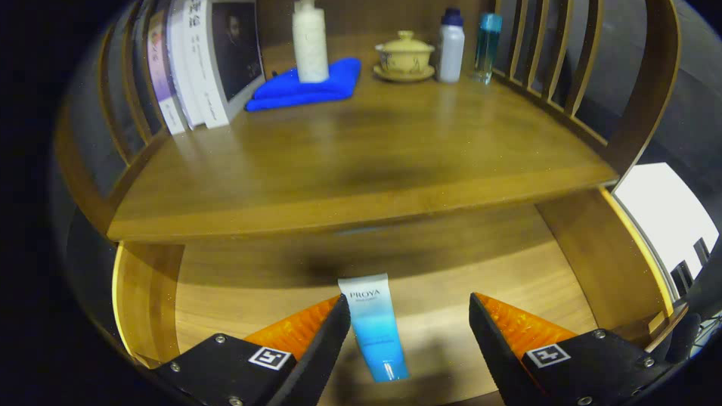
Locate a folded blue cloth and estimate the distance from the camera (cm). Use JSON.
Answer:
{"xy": [305, 87], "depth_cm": 27.0}

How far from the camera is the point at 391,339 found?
171mm

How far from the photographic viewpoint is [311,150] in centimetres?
20.3

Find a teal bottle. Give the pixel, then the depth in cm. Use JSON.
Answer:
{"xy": [488, 45], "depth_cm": 26.5}

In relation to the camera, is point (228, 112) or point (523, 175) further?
point (228, 112)

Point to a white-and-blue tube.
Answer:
(377, 325)

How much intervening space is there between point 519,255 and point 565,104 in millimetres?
223

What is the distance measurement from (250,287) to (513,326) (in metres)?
0.241

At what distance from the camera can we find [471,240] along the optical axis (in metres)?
0.244

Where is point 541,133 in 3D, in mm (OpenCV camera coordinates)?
(187, -85, 200)

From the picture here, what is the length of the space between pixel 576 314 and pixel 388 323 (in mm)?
200

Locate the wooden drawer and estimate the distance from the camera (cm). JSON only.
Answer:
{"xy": [559, 291], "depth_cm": 18.3}

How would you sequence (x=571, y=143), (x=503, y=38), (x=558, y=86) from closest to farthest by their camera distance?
(x=571, y=143) < (x=558, y=86) < (x=503, y=38)

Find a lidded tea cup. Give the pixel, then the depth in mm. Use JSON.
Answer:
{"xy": [405, 55], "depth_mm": 262}

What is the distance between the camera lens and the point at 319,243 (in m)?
0.263

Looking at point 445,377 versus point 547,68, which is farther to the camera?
point 547,68

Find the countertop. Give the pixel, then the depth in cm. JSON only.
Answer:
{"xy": [370, 162], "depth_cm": 18.5}

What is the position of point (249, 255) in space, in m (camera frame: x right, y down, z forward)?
(-0.130, 0.068, 0.258)

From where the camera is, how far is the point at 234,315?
21.0cm

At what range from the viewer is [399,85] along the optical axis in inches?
11.80

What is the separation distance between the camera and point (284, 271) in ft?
0.799

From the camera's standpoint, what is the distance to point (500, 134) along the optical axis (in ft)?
0.660

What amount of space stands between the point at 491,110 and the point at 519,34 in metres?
0.186
